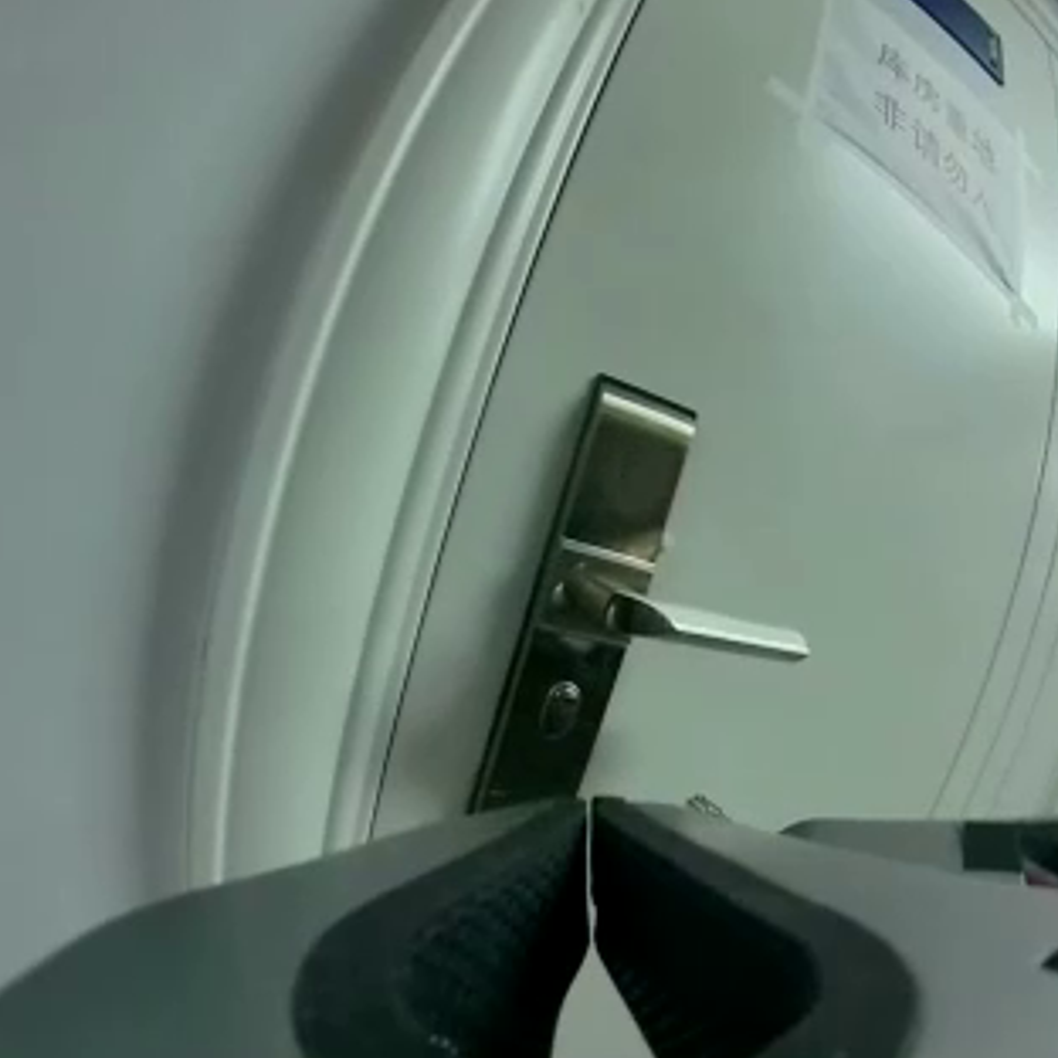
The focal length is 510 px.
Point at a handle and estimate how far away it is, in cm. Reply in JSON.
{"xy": [622, 612], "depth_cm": 26.8}
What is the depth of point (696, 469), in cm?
32.6
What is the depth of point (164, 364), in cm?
22.5
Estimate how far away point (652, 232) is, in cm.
29.6
